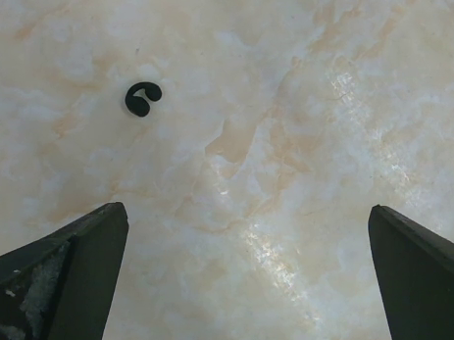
If a person nudged the black earbud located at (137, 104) into line with the gripper, toward which side of the image would they nudge it?
right
do the fingertips overshoot the black earbud when the gripper goes 0.3 m forward?
Yes.
